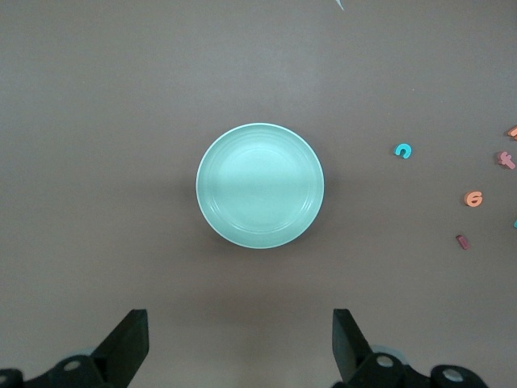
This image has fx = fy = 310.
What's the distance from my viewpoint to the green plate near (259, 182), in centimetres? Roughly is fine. About 50 centimetres.
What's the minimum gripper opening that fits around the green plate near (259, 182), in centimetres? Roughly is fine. 20 centimetres, roughly.
